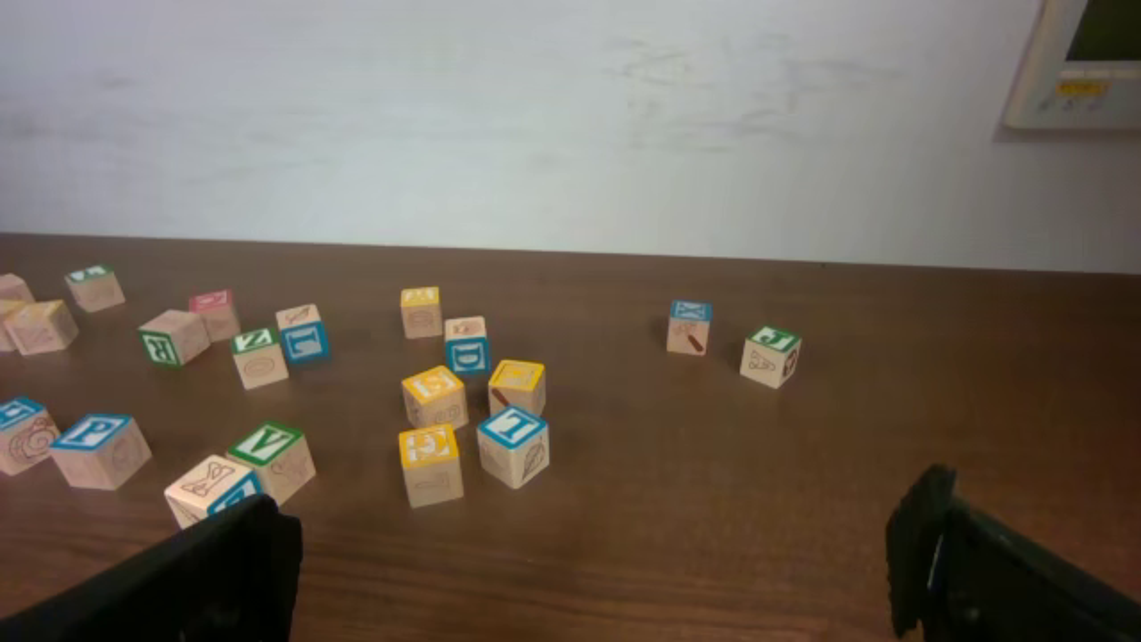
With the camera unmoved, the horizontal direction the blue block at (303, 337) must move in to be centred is right.
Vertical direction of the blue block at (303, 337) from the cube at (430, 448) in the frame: up
